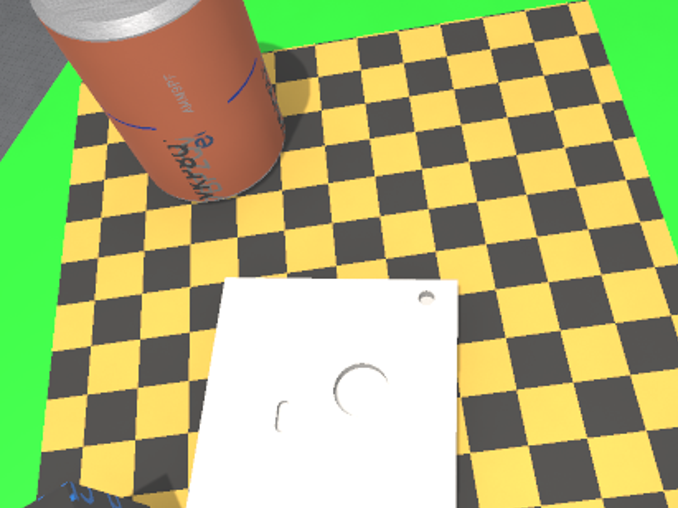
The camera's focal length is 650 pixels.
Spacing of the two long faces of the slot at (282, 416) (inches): 0.2
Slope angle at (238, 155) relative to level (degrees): 90
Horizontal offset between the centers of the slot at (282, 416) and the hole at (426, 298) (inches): 3.0
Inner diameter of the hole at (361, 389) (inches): 0.9
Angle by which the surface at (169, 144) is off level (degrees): 90
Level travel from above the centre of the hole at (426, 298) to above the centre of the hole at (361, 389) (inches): 1.9
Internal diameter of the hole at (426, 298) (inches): 0.3
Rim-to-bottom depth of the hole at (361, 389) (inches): 0.2
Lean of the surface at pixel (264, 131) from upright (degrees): 0
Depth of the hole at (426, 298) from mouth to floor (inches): 0.2
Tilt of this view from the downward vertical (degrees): 30
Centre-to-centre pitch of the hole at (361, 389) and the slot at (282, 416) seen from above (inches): 1.3
